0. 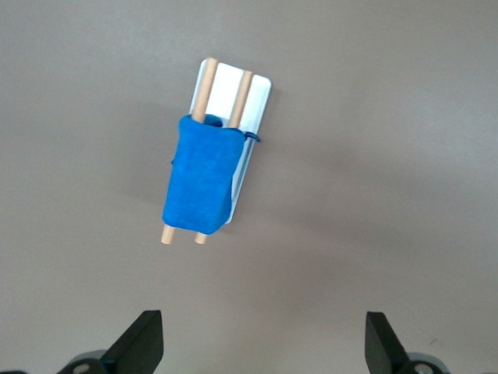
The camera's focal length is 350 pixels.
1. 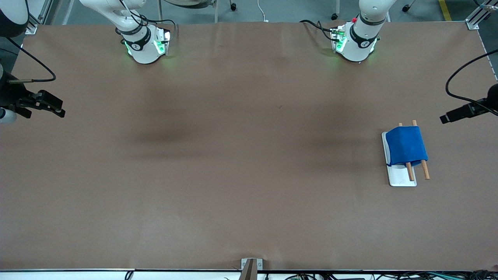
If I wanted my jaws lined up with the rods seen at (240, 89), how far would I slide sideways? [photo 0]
Left: 4.6 cm.
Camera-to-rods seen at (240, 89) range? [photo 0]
42.3 cm.
